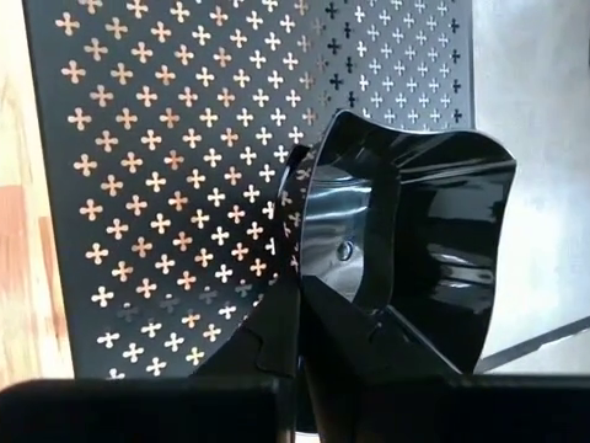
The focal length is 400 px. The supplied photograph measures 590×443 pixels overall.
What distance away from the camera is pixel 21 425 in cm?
3.4

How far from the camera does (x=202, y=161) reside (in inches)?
6.20

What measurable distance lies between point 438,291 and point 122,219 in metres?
0.119

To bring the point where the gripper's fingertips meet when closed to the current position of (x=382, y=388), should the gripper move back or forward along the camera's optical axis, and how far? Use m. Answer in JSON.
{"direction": "back", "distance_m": 0.058}

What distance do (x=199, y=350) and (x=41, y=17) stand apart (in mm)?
134

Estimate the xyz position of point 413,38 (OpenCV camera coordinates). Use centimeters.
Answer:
(6.1, -9.4, 20.9)

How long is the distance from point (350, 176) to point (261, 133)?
0.048m

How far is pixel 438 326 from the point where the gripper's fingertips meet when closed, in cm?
6.4

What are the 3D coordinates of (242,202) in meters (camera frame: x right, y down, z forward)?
(-0.022, -0.008, 0.168)

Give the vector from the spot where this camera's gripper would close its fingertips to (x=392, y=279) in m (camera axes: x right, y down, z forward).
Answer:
(0.035, 0.004, 0.044)

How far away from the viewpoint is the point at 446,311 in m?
0.146

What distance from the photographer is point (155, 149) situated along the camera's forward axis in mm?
147

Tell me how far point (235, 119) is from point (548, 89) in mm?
2125

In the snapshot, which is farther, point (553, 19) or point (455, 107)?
point (553, 19)

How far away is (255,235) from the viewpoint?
17.2cm

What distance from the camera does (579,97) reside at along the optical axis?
198.1 cm

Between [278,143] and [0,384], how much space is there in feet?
0.745

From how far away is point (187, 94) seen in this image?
0.500ft

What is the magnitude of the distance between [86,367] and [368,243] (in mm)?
113

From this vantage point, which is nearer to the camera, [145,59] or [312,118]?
[145,59]

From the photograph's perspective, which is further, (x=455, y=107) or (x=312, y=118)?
(x=455, y=107)

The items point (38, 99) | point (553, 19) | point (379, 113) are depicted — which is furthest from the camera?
point (553, 19)

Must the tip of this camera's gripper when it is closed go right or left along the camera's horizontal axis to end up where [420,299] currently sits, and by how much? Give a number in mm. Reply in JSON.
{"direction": "right", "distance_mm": 44}

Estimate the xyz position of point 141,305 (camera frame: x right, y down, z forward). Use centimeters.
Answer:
(-5.9, 3.2, 14.9)

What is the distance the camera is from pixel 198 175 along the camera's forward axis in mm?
157

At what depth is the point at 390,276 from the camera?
15.3 cm

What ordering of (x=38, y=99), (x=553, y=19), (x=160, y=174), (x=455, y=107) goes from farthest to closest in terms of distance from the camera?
(x=553, y=19) → (x=455, y=107) → (x=160, y=174) → (x=38, y=99)
